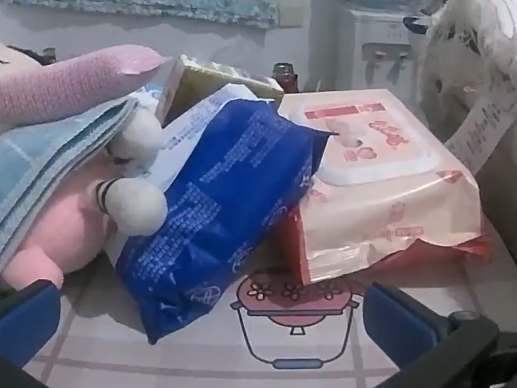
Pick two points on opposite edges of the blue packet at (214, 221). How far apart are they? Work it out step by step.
Actual size ≈ 5.3 cm
Endpoints: (167, 188), (253, 248)
Size in the image = √((253 - 167)² + (248 - 188)²) = 105 px
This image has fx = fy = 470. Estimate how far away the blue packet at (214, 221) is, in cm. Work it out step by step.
Depth = focal length × actual size / size in the image = 470 × 5.3 / 105 = 23.7 cm
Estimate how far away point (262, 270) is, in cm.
27.6
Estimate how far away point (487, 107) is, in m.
0.29
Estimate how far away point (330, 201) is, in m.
0.25
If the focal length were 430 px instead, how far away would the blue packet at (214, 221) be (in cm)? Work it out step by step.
Depth = focal length × actual size / size in the image = 430 × 5.3 / 105 = 21.7 cm
